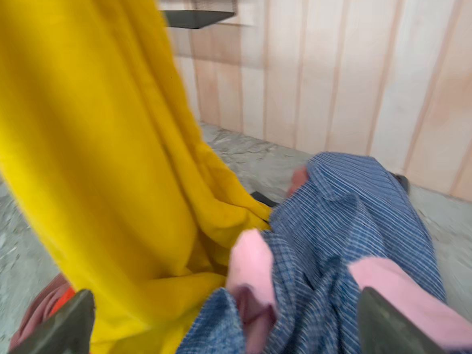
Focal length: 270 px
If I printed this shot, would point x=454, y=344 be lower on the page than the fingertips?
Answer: yes
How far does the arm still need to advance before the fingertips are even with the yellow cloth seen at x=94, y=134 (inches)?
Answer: 3.2 inches
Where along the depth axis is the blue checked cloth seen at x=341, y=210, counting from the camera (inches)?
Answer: 13.9 inches
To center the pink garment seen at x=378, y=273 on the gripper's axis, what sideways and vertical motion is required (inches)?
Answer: right 5.6 inches; down 4.6 inches
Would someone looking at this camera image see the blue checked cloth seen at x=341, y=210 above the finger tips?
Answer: yes
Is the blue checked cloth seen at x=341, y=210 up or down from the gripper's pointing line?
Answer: down
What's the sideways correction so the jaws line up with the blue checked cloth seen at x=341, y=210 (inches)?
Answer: right 6.1 inches
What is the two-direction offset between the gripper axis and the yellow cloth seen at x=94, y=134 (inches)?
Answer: left 2.9 inches; up 1.0 inches
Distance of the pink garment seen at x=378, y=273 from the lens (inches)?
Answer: 9.6 inches
